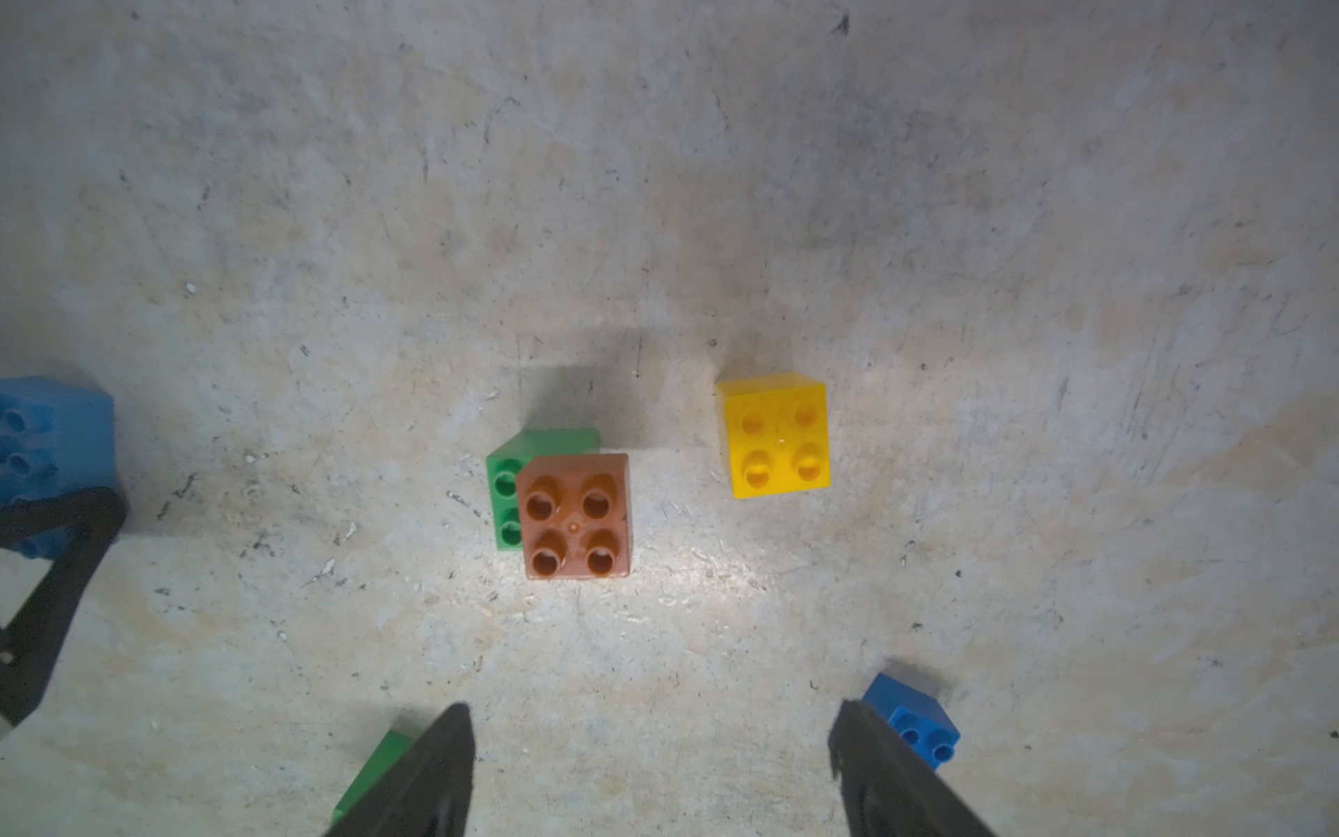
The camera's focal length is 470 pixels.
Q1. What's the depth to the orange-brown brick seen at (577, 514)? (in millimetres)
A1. roughly 137mm

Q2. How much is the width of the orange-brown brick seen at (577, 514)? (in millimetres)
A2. roughly 31mm

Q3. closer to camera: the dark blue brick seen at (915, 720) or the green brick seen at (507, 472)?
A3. the green brick

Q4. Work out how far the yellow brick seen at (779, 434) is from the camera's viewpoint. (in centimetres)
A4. roughly 14.9cm

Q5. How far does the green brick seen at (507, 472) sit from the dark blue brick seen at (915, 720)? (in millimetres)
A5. roughly 190mm

